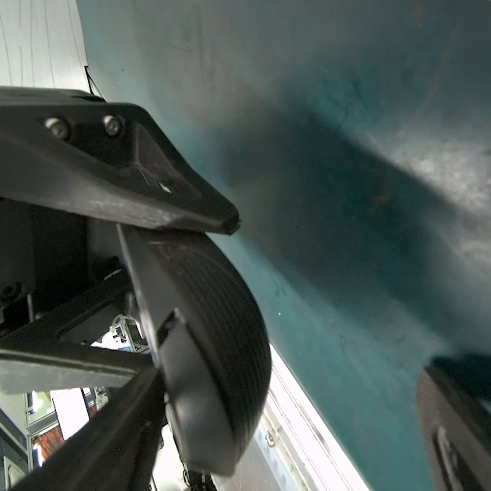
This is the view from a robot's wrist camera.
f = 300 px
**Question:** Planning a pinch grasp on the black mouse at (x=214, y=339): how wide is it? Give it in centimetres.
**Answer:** 3.1 cm.

